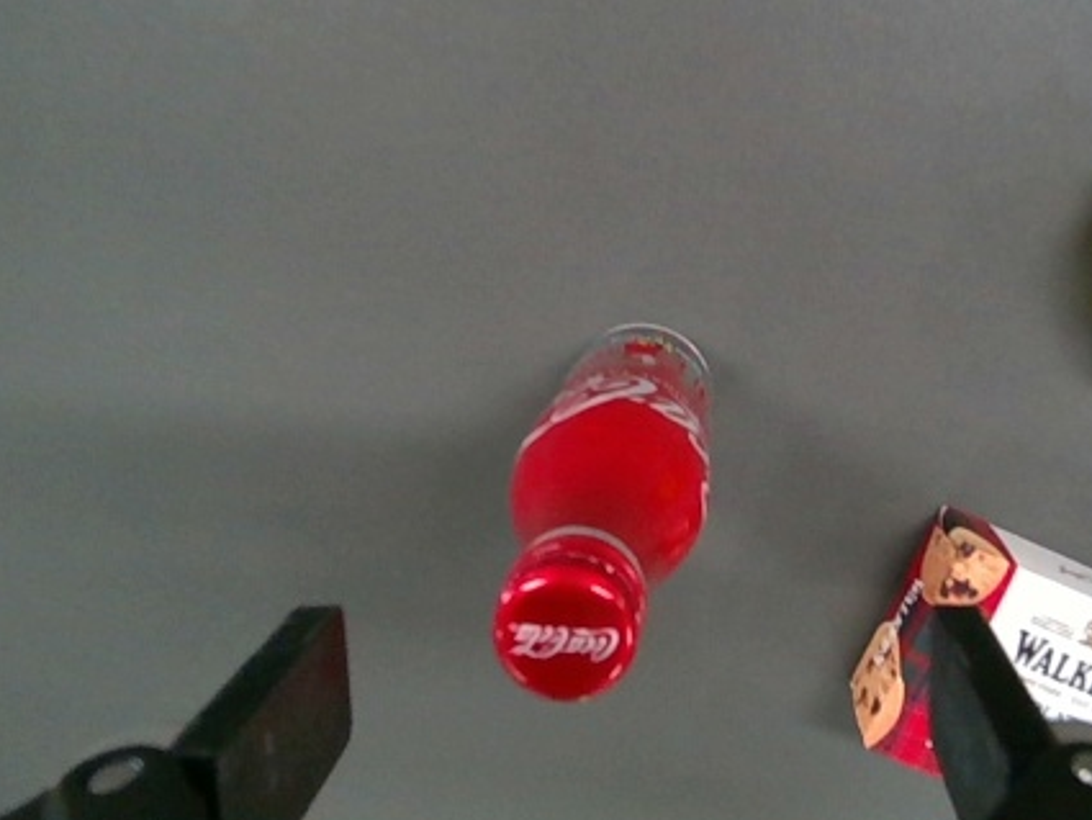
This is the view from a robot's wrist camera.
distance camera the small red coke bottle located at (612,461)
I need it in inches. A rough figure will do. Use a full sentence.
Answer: The small red coke bottle located at (612,461) is at a depth of 9in.
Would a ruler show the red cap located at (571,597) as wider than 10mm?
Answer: yes
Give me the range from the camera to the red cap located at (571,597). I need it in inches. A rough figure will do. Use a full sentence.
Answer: The z-distance from the camera to the red cap located at (571,597) is 7in.
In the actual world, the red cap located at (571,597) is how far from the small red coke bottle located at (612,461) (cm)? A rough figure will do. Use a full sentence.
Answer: The direct distance between the red cap located at (571,597) and the small red coke bottle located at (612,461) works out to 5cm.
